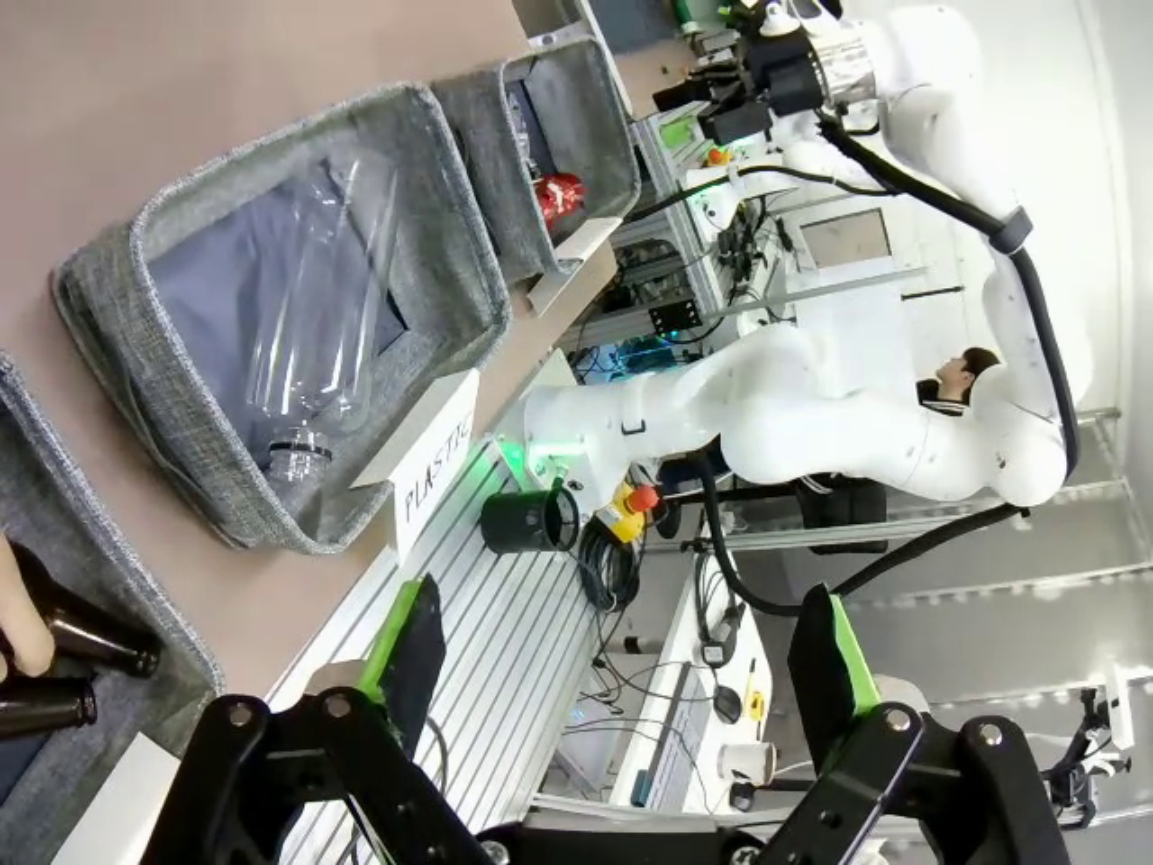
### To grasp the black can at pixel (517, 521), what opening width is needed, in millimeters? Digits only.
73

